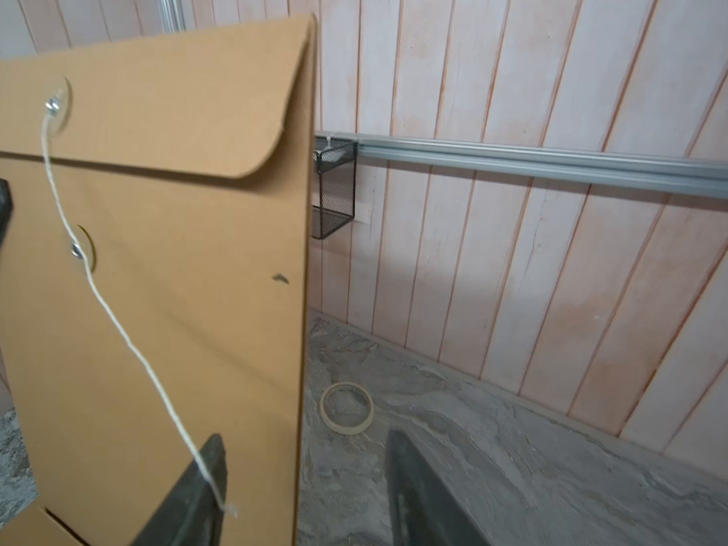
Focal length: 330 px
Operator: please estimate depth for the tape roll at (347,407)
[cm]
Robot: 58.9
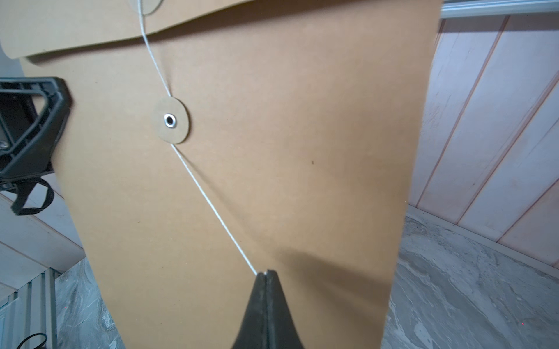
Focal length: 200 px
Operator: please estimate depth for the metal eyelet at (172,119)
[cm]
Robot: 10.9
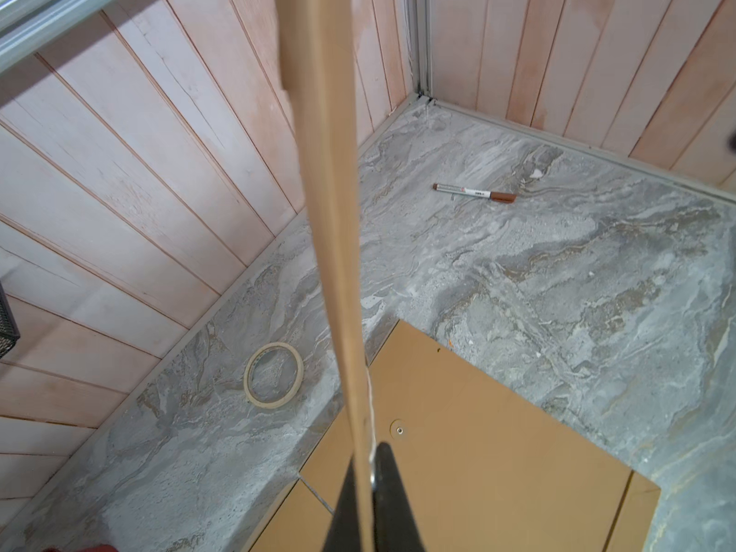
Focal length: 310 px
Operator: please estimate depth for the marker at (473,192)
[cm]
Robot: 53.3
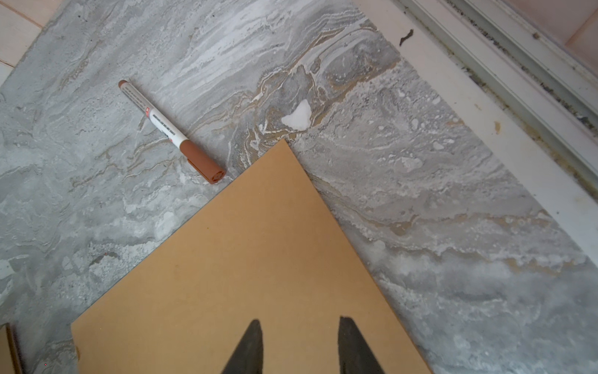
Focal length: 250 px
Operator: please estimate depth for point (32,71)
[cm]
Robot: 31.6
